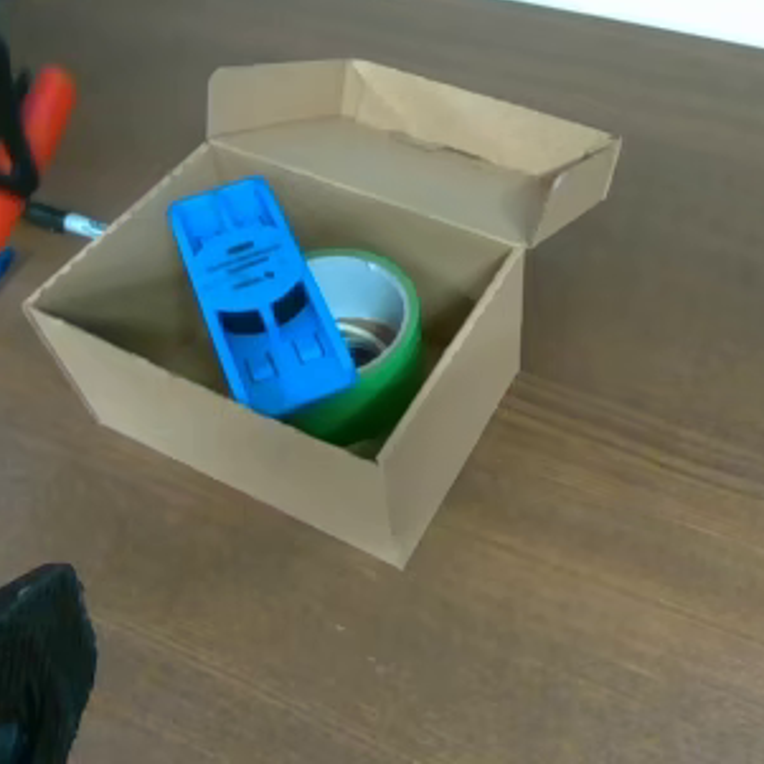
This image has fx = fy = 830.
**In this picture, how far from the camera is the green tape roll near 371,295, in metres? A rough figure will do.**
0.43

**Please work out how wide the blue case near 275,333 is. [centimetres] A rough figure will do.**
5

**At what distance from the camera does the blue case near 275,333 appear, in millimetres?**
375

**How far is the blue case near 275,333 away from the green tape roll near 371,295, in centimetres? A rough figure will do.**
7

